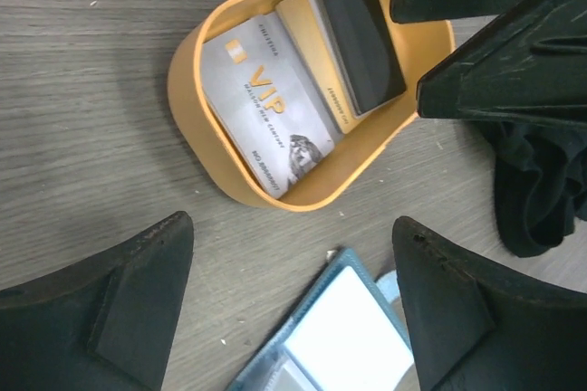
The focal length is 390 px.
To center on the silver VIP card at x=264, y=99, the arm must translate left.
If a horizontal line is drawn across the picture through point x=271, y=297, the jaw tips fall above it.
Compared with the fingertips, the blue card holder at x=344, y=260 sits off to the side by 0.032 m right.
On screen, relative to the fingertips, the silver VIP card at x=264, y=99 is higher.
